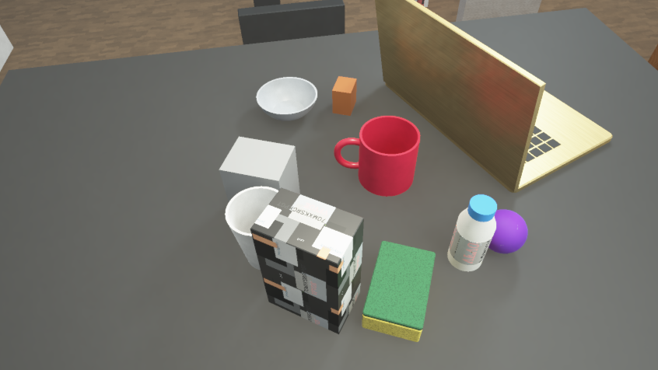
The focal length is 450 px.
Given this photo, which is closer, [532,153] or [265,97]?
[532,153]

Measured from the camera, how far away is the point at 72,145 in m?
0.758

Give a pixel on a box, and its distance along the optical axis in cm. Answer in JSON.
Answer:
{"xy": [309, 257], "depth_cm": 43.0}

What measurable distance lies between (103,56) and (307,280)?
95.39 inches

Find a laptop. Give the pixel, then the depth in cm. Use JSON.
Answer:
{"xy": [478, 96], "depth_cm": 60.9}

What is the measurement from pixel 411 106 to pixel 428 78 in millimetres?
107

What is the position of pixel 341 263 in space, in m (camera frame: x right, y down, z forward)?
(0.012, 0.074, 0.427)

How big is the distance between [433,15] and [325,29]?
4.671ft

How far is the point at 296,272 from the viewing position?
464 millimetres

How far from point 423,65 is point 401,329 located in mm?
395

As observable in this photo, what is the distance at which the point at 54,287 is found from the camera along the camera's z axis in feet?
1.892

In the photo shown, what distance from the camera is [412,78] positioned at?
743mm

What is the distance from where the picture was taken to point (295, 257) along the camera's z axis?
17.43 inches

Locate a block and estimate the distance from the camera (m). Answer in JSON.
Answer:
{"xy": [344, 95], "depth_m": 0.765}

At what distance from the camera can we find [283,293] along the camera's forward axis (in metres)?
0.517

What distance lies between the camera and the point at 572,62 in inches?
34.86

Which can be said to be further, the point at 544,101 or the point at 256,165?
the point at 544,101

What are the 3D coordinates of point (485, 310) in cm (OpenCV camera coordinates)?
(18.7, 15.0, 54.2)

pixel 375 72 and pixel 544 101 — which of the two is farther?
pixel 375 72

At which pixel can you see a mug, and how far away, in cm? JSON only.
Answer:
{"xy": [382, 166], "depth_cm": 62.3}

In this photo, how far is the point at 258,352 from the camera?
0.514m
